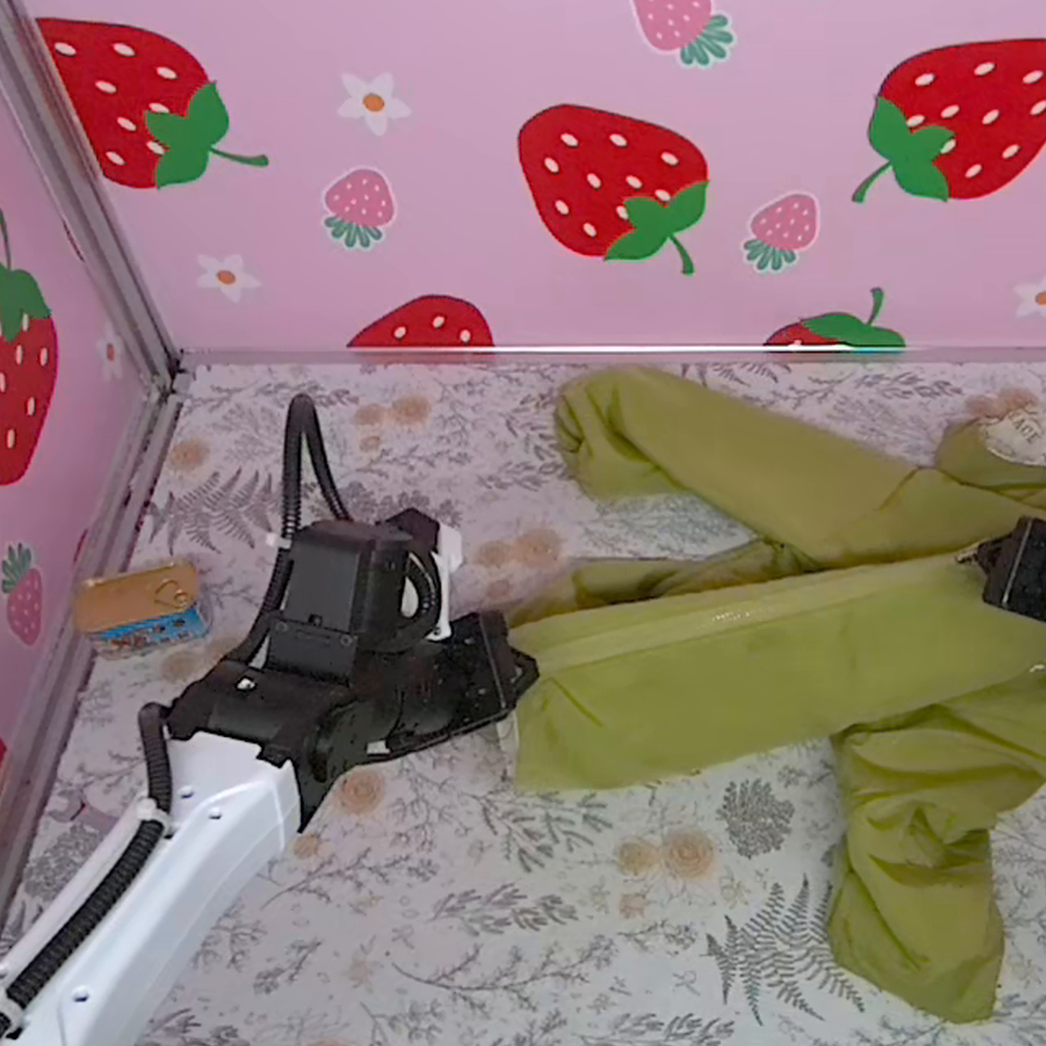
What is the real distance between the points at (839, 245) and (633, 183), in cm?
21.3
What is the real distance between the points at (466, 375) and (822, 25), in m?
0.494
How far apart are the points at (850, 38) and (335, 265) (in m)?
0.539
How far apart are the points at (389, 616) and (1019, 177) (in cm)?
75.1
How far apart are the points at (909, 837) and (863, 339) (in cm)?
57.8
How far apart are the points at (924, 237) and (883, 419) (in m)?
0.183
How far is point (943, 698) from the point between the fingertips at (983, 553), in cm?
11.7
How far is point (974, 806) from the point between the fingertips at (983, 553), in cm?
19.4
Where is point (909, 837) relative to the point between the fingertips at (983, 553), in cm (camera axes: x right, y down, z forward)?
-6.6, 20.3, -5.0
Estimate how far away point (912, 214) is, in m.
1.151
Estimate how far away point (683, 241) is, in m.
1.174
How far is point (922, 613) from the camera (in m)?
0.913
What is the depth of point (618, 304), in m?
1.232
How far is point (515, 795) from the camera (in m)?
0.940
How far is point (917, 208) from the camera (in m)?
1.140
